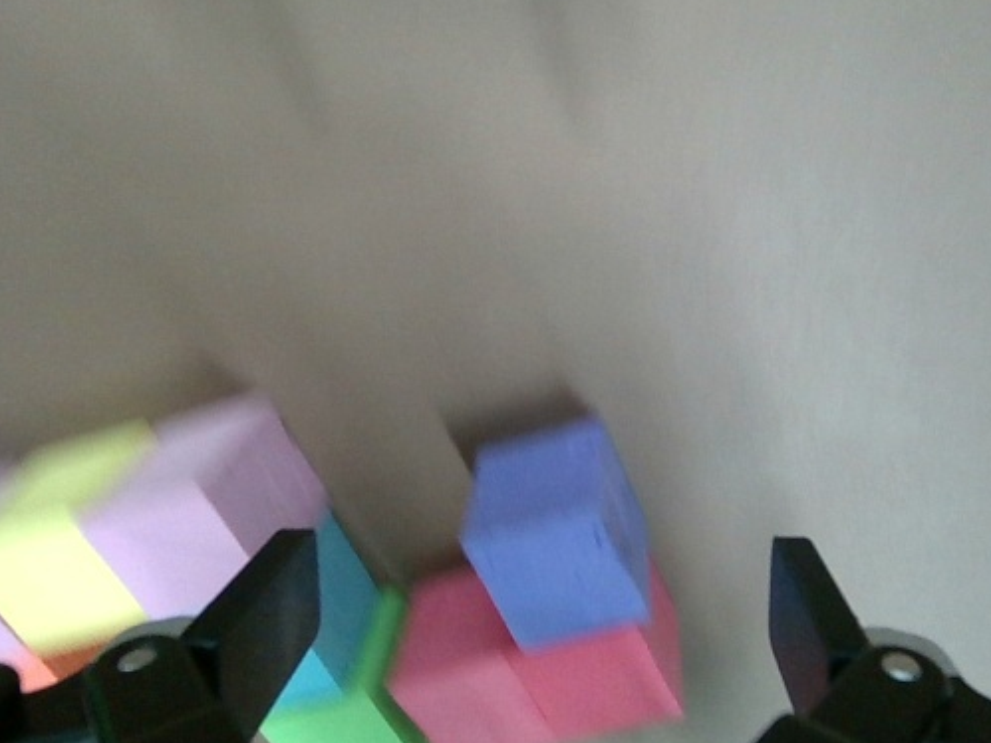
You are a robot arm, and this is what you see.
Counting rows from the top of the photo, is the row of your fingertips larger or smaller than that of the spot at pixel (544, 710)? smaller
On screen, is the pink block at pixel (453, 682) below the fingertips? yes
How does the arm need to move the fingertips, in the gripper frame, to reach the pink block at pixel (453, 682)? left 0.052 m, down 0.127 m and forward 0.161 m
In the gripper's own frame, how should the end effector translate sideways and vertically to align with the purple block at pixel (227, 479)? left 0.138 m and down 0.029 m
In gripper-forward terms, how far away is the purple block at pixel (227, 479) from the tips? about 0.142 m
